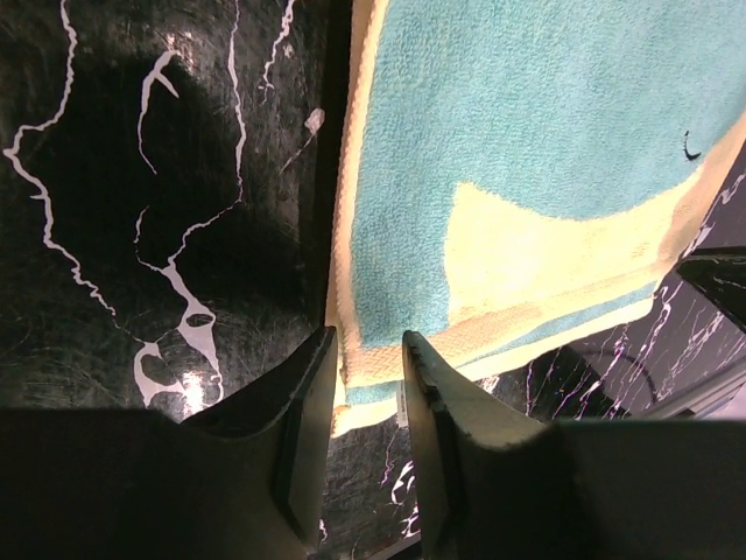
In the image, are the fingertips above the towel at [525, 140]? no
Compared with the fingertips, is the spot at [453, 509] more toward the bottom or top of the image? bottom
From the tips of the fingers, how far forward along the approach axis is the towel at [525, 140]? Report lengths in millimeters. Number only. 59
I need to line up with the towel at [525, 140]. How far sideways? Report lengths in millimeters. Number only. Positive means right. 54
